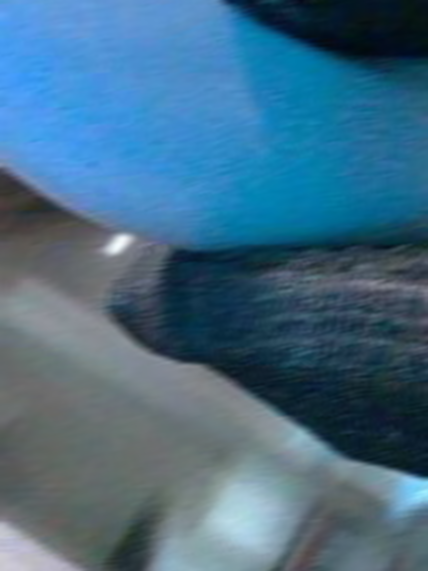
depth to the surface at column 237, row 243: 7.6 cm
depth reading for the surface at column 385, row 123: 7.8 cm
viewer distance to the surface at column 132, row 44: 6.6 cm
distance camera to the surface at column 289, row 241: 7.7 cm
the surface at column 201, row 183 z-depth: 7.1 cm
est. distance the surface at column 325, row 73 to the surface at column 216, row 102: 1.1 cm
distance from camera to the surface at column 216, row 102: 6.9 cm
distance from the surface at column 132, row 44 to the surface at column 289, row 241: 2.2 cm
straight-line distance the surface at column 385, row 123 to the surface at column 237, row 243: 1.7 cm
